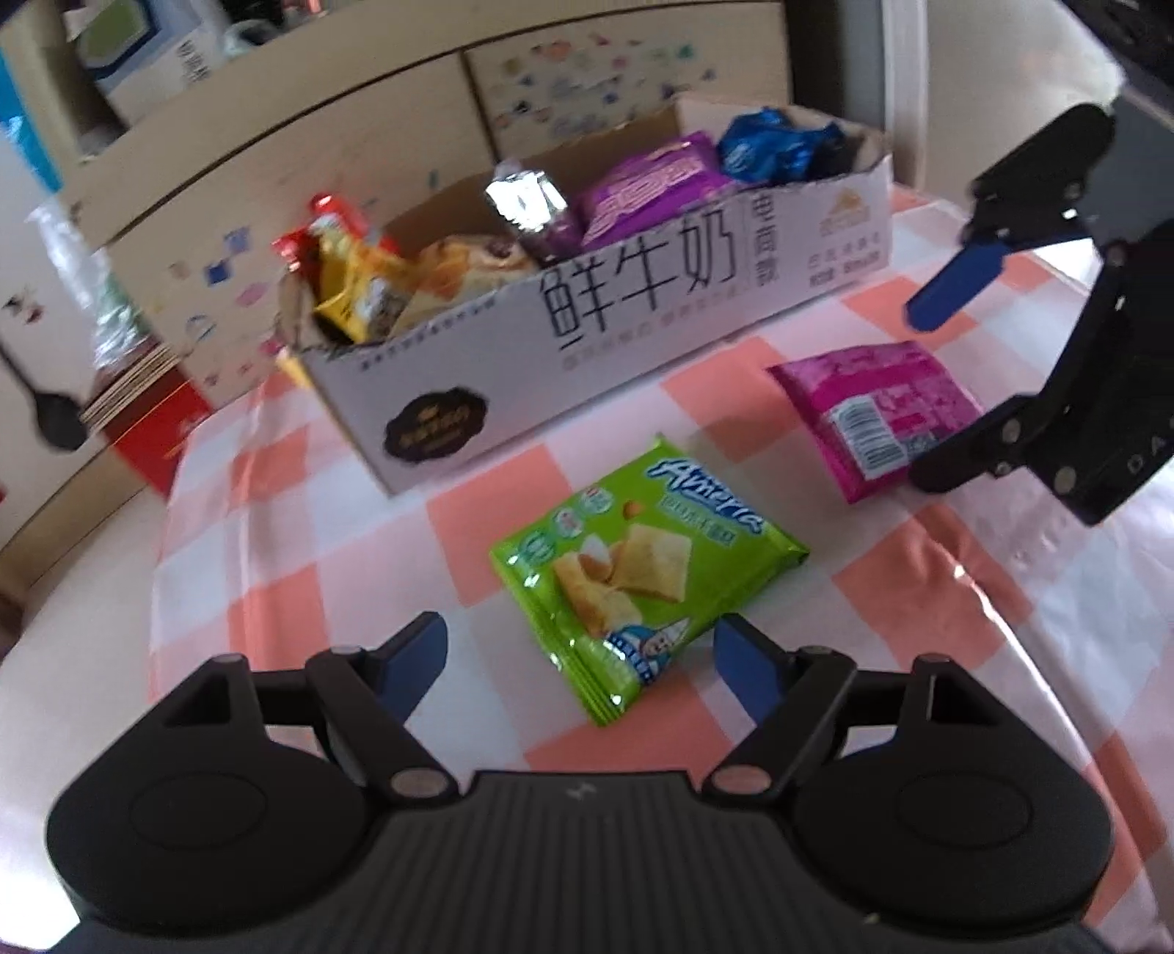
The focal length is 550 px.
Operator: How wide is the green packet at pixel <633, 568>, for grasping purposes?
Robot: roughly 7.7 centimeters
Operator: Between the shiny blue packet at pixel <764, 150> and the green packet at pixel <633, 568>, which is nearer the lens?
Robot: the green packet
